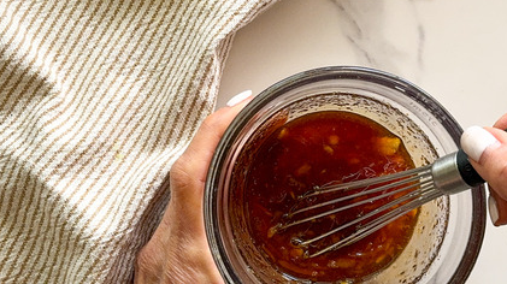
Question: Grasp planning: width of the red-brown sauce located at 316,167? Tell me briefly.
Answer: The red-brown sauce located at 316,167 is approximately 9.1 centimetres in width.

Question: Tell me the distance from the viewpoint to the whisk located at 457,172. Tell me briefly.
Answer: The whisk located at 457,172 sits 50.7 centimetres from the camera.

